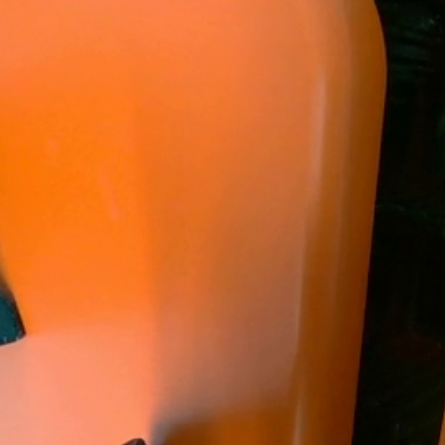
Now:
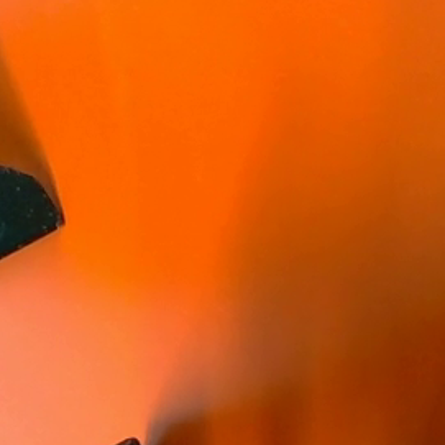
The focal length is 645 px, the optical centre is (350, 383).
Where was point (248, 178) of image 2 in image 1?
[152, 249]
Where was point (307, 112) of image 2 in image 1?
[186, 197]
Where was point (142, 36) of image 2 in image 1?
[71, 139]
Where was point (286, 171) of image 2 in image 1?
[177, 243]
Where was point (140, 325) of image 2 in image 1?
[90, 371]
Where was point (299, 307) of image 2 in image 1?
[197, 351]
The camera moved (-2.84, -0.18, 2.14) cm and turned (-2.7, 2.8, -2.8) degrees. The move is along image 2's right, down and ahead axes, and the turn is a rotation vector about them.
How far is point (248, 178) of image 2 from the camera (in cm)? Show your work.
Same point in image 1: (152, 249)
Lens distortion: small
Without the rotation = (152, 249) rotated by (2.7, -2.8, 2.8) degrees = (122, 204)
Parallax in x = 122 − 248 = -126 px
Pixels from centre = 122 − 350 = -228 px
Depth = (focal length × move right − pixels from centre × move ahead) ÷ parallax = (645 × (-2.84) − (-228) × 2.14) ÷ (-126) = (-1831.8 − (-487.92)) ÷ (-126) = -1343.88 ÷ (-126) = 10.7 cm
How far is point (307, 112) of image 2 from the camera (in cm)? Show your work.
Same point in image 1: (186, 197)
Lens distortion: small
Without the rotation = (186, 197) rotated by (2.7, -2.8, 2.8) degrees = (160, 152)
Parallax in x = 160 − 307 = -147 px
Pixels from centre = 160 − 350 = -190 px
Depth = (focal length × move right − pixels from centre × move ahead) ÷ parallax = (645 × (-2.84) − (-190) × 2.14) ÷ (-147) = (-1831.8 − (-406.6)) ÷ (-147) = -1425.2 ÷ (-147) = 9.7 cm
